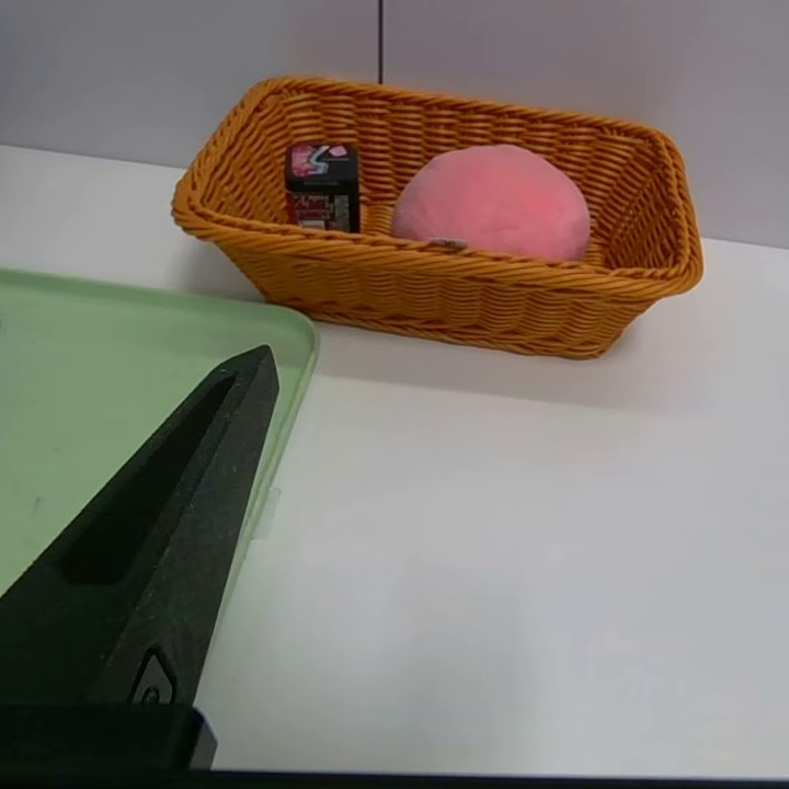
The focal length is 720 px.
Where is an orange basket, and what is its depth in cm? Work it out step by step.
Position in the image: (528, 305)
Endpoints: (181, 180), (700, 255)
Size in the image = sqrt((700 - 181)^2 + (255 - 180)^2) = 524 px
Actual size: about 29.0 cm
Distance = focal length * actual size / size in the image = 720 * 29.0 / 524 = 39.8 cm
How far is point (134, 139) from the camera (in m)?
0.548
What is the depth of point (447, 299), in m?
0.406
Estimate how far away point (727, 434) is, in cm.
42.4
